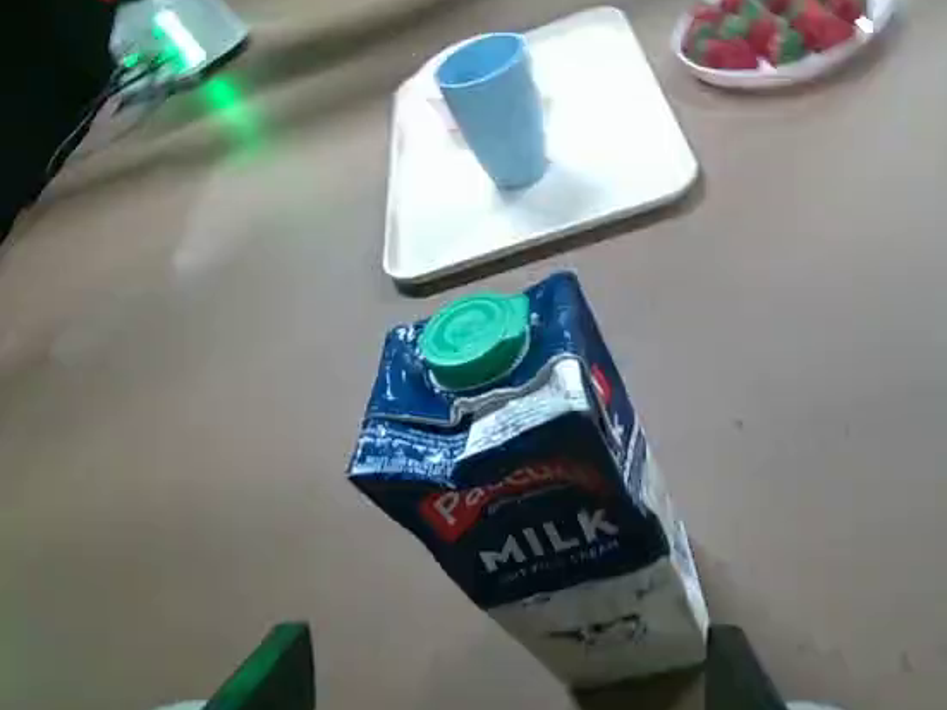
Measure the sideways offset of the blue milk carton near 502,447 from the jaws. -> 0.4 centimetres left.
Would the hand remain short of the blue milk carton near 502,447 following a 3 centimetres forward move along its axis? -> No.
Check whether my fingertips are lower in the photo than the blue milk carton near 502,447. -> Yes.
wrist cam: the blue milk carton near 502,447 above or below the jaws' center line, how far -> 4.1 centimetres up.
